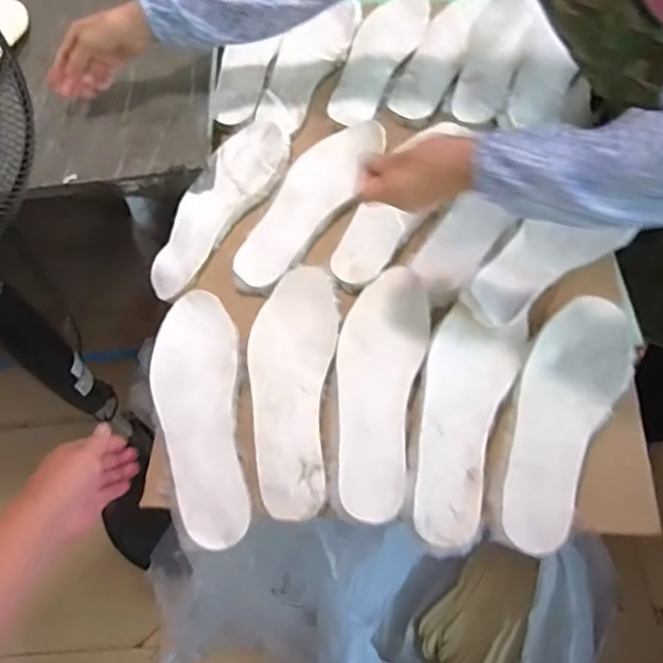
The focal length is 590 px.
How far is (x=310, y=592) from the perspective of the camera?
1045 millimetres

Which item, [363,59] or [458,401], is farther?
[363,59]

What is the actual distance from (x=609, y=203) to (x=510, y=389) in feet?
0.71

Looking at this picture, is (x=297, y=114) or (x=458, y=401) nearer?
(x=458, y=401)

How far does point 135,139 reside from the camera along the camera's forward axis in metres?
0.79

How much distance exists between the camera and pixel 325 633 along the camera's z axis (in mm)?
1014

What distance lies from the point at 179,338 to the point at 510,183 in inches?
14.94

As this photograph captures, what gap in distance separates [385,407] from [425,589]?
72.6 centimetres

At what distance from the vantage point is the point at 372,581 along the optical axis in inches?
40.99

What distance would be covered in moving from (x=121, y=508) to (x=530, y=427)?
94.8 centimetres

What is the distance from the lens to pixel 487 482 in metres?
0.58

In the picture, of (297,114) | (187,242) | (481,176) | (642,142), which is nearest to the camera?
(642,142)

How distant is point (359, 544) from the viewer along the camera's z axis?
1.04m

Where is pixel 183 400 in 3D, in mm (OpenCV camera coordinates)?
(-158, 74, 631)

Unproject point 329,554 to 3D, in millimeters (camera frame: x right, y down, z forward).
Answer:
(-3, 389, 1030)

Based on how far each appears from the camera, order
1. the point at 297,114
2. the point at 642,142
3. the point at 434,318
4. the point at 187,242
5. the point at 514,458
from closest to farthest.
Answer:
the point at 642,142 < the point at 514,458 < the point at 434,318 < the point at 187,242 < the point at 297,114

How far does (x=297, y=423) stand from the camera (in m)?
0.61

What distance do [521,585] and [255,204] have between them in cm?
82.4

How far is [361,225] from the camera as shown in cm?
72.8

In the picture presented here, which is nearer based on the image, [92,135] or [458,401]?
[458,401]

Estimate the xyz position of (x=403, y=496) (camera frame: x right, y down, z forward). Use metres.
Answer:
(0.069, 0.158, 0.566)

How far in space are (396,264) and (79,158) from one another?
0.45m

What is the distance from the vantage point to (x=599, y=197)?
18.67 inches
